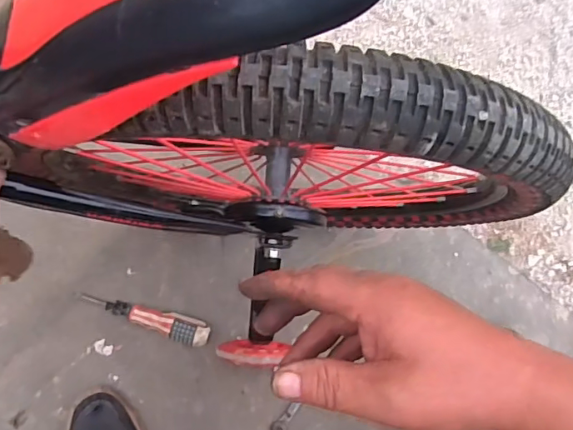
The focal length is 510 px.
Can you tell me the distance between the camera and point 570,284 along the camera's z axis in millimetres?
791

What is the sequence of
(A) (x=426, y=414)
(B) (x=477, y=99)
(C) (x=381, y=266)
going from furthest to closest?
1. (C) (x=381, y=266)
2. (B) (x=477, y=99)
3. (A) (x=426, y=414)

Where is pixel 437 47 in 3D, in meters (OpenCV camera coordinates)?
(0.247, -0.273, 0.839)

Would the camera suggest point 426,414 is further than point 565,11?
No

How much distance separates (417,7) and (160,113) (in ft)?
2.30

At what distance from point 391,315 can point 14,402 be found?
0.64 metres

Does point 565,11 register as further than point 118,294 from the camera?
Yes

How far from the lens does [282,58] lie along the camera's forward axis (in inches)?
10.07

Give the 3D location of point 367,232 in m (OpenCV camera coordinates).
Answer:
(0.119, 0.025, 0.755)

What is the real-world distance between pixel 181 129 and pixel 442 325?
6.44 inches

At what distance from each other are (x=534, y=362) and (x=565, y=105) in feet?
2.38

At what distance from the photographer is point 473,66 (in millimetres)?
844

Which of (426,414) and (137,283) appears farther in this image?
(137,283)

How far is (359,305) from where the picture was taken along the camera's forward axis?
0.26 meters

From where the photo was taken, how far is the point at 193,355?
72.7 cm

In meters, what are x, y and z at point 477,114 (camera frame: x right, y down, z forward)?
(0.102, -0.054, 0.274)

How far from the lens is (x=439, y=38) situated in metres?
0.84

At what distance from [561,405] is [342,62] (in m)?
0.19

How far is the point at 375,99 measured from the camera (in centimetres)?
25.7

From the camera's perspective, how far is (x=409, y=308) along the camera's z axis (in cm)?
25.1

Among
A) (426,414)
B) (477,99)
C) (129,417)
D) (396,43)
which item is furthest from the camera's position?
(396,43)

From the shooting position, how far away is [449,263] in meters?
0.78

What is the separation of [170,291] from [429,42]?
0.57 metres
